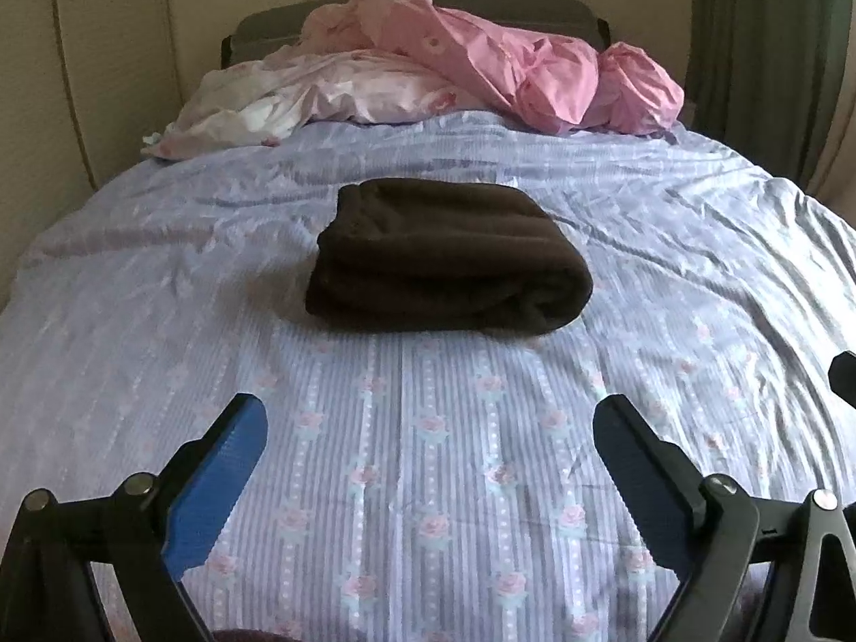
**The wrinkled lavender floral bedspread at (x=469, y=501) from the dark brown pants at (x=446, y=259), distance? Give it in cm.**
20.1 centimetres.

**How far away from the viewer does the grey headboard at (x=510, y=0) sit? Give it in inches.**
67.1 inches.

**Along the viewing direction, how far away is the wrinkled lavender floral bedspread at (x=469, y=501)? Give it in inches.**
10.9 inches.

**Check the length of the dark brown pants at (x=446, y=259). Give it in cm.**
25.1 centimetres.

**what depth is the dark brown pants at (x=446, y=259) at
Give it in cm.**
36.4 centimetres.

